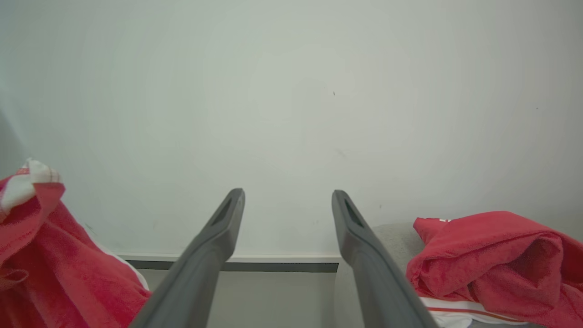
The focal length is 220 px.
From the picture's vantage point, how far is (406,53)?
542 mm

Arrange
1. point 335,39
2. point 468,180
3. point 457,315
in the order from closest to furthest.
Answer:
point 457,315 < point 335,39 < point 468,180

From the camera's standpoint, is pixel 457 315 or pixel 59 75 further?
pixel 59 75

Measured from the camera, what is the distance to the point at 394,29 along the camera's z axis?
1.720ft

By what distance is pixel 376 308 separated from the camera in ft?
0.200

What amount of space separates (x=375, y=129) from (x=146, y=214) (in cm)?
78.9

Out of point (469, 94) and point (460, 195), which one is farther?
point (460, 195)

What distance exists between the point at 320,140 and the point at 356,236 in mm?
577

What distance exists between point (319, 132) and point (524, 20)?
22.24 inches

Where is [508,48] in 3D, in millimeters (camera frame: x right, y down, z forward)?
(543, -331, 516)

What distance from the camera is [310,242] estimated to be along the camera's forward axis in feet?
2.495

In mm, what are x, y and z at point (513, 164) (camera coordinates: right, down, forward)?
(649, -51, 615)

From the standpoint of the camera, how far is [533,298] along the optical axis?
193 mm

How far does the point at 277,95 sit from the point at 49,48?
66.3 centimetres

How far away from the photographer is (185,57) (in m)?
0.580

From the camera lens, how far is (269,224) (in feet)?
2.447

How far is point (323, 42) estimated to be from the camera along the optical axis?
1.793 ft

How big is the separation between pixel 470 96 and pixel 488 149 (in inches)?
6.50

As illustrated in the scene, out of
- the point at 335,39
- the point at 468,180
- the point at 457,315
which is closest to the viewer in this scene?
the point at 457,315

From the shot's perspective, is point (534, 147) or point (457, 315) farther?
point (534, 147)

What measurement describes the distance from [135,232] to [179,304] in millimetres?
917

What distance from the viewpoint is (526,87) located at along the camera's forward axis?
0.541 metres

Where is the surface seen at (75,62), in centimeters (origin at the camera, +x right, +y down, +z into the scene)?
(-60.6, -33.9, 60.0)
